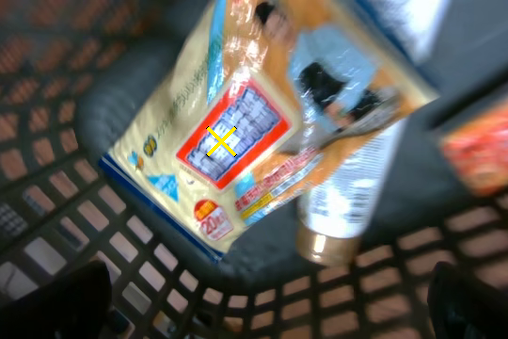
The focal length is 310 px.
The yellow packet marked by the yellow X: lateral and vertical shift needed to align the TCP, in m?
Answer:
I'd say 0.026 m left and 0.003 m up.
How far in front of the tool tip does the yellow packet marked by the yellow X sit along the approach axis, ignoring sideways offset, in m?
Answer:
Roughly 0.111 m ahead of the tips.
